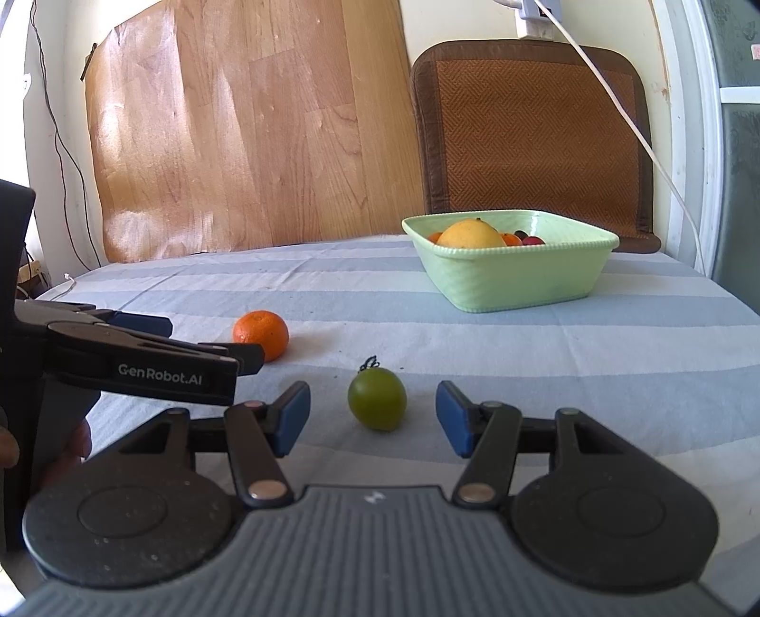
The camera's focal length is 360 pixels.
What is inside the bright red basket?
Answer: The basket is pale green, not red; it holds fruit
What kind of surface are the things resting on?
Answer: A table with a striped cloth
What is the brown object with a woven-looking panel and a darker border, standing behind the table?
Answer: It looks like the back of a chair.
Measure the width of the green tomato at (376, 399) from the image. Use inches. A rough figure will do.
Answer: ~1 inch.
